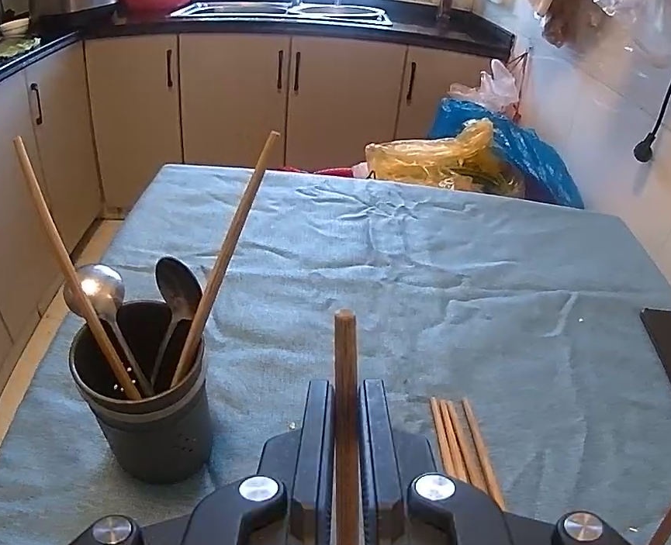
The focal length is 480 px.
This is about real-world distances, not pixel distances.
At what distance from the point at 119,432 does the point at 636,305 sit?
0.555 meters

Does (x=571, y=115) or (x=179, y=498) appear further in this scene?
(x=571, y=115)

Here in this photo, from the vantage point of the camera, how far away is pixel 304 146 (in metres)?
1.611

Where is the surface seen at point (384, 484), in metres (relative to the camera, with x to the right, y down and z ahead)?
(0.009, 0.039, 0.080)

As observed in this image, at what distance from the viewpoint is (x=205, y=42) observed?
1369mm

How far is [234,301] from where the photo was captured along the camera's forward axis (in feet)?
1.446

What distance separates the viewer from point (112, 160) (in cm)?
163.0

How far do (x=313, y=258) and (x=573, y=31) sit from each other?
94.2 centimetres

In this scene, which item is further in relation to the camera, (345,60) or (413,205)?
(345,60)

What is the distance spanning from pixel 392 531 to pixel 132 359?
0.818 feet

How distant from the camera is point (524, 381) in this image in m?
0.396

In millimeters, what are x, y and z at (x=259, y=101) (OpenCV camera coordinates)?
(-255, -569, 1502)

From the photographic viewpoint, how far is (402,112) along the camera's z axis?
152.2cm

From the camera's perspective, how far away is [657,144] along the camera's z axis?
2.257 feet

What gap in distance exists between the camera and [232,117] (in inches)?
60.63

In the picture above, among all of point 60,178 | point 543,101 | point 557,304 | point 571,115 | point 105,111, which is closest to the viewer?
point 557,304

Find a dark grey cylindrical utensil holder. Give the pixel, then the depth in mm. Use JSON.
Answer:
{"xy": [146, 411], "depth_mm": 235}

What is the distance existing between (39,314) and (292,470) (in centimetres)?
154.4
